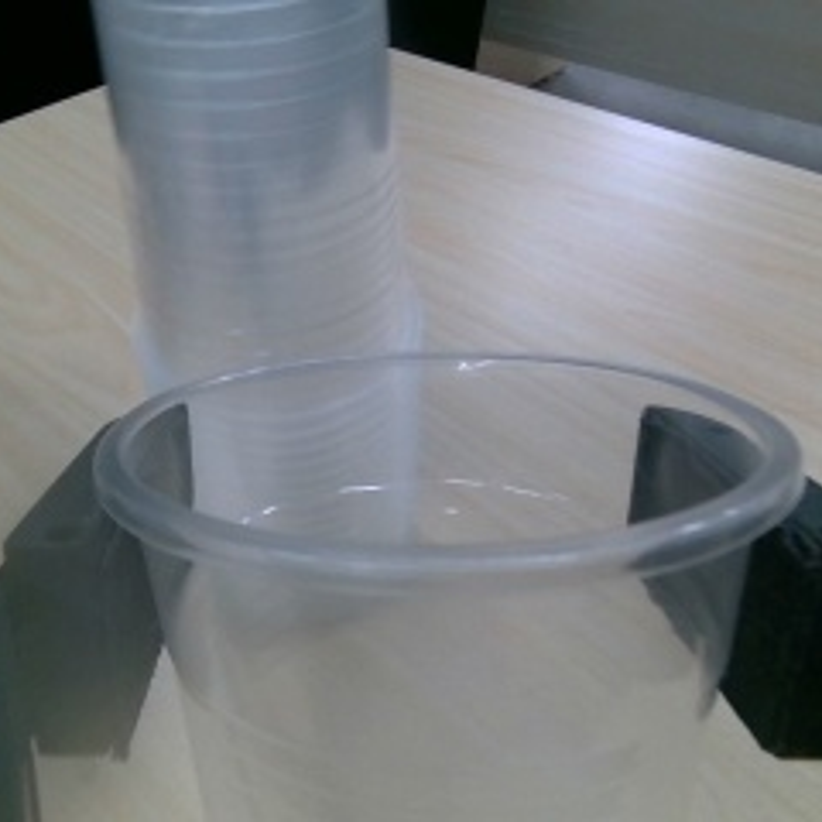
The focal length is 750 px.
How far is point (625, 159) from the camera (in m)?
0.430
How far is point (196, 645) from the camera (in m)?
0.070
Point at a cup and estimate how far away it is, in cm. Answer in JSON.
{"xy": [453, 638], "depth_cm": 6.0}
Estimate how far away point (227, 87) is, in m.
0.123
